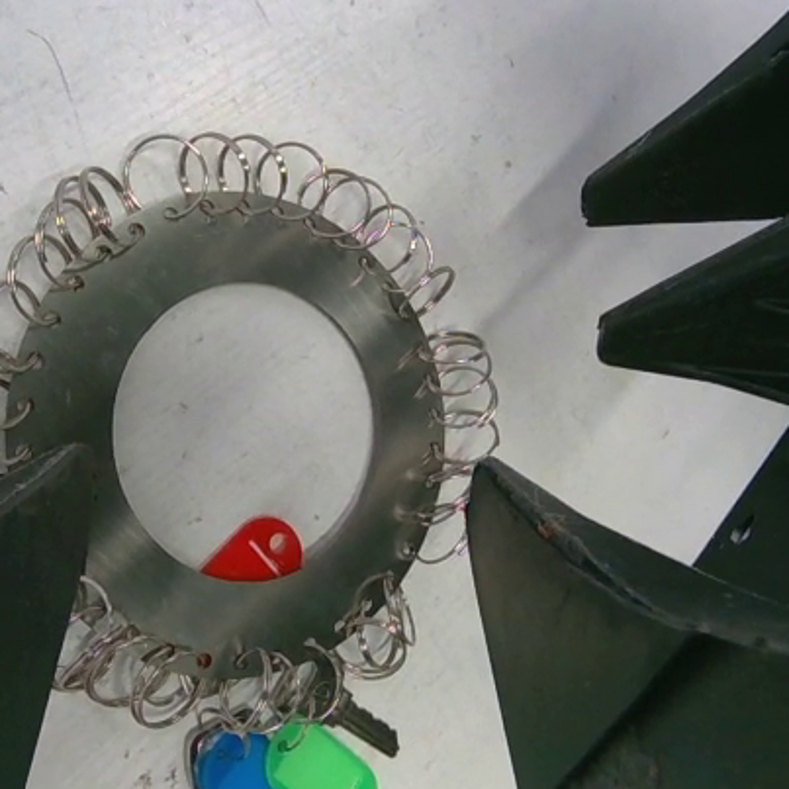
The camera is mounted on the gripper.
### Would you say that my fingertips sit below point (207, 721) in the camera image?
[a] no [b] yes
a

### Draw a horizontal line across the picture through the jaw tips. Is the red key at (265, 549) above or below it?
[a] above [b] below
b

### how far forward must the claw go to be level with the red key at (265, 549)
0.024 metres

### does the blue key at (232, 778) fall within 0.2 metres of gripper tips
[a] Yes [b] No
a

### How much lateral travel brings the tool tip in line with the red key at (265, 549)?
0.007 metres left

